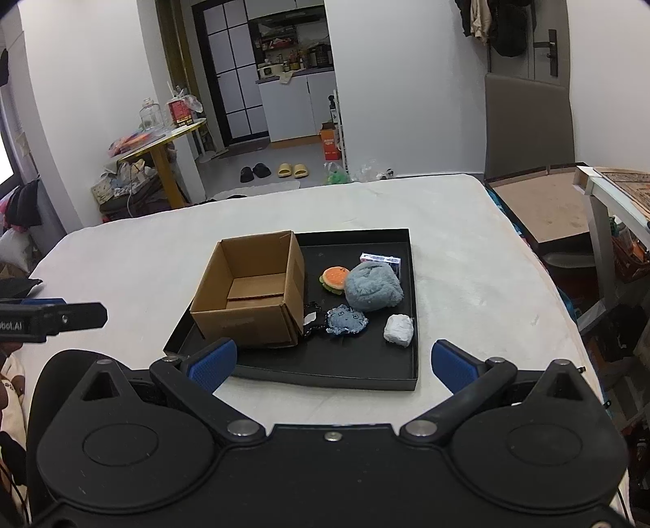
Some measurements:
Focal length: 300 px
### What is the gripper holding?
The gripper isn't holding anything; its jaws are open and empty.

### how far away is point <545, 211> from the camera in this shot
around 64.0 centimetres

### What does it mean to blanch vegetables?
Boil briefly, then cool in ice water.

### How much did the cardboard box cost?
I can't tell the box's price from the photo.

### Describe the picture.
A black gripper with blue pads faces a white-covered table with a black tray holding an open cardboard box and several small soft items, with a kitchen area and shoes on the floor behind.

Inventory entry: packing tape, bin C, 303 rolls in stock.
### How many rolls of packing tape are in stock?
There are 303 rolls of packing tape in stock.

### Order the burger plush at <335, 278> and the black tray at <358, 374> by distance to the camera: which is closest?
the black tray

### what is distance between the purple-white carton at <380, 259> and the small blue plush at <346, 320>
around 12.5 centimetres

### camera to the empty open cardboard box at <252, 288> distance pls
around 55.9 centimetres

